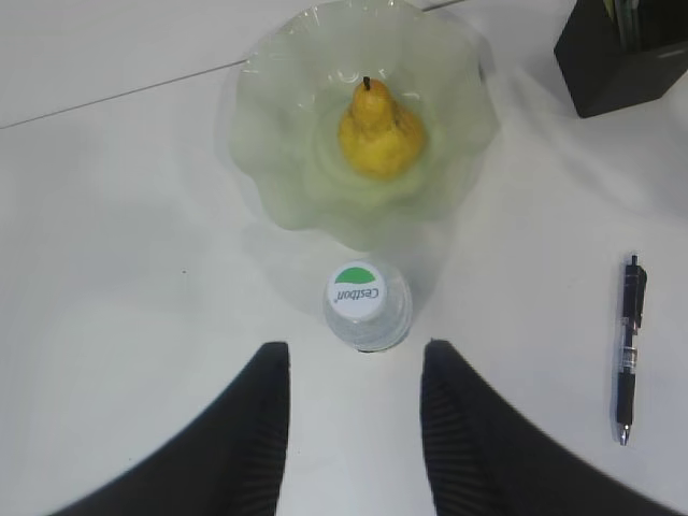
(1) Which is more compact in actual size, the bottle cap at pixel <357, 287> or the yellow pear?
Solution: the bottle cap
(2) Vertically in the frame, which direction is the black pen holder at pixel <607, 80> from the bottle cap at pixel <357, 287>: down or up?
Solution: up
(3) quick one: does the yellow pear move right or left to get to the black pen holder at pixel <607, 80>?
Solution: right
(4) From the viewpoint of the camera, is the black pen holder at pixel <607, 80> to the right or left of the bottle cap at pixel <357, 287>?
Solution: right
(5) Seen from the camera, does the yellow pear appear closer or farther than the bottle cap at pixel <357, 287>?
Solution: farther
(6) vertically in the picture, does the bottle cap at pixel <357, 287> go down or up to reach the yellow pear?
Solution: up
